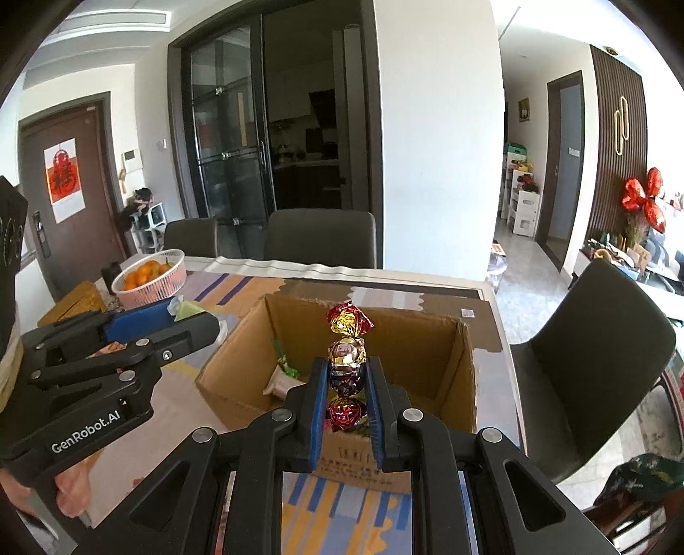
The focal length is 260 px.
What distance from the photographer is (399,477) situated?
0.184m

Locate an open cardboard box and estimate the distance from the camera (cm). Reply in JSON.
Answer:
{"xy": [466, 376], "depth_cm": 20.8}

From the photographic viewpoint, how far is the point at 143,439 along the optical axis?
10.65 inches

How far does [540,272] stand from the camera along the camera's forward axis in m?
2.095

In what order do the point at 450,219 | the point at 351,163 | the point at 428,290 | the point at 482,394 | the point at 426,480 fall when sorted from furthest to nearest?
the point at 351,163, the point at 450,219, the point at 428,290, the point at 482,394, the point at 426,480

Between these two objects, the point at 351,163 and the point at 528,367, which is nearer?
the point at 528,367

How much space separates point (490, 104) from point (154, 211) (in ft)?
8.102

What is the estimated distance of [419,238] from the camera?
1354 mm

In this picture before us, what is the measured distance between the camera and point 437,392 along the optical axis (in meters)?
0.319

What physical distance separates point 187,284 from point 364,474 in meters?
0.703

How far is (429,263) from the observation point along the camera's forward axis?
1412 millimetres

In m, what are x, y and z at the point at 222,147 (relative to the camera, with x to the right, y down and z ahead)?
(-0.880, -1.037, 1.510)

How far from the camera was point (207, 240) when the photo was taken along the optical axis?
2.804 ft

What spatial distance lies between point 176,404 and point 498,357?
1.789ft

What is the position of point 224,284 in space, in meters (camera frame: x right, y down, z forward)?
(-0.326, -0.025, 0.655)

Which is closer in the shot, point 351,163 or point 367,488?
point 367,488

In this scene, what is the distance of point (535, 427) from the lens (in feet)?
1.539

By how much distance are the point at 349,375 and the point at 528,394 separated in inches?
27.73
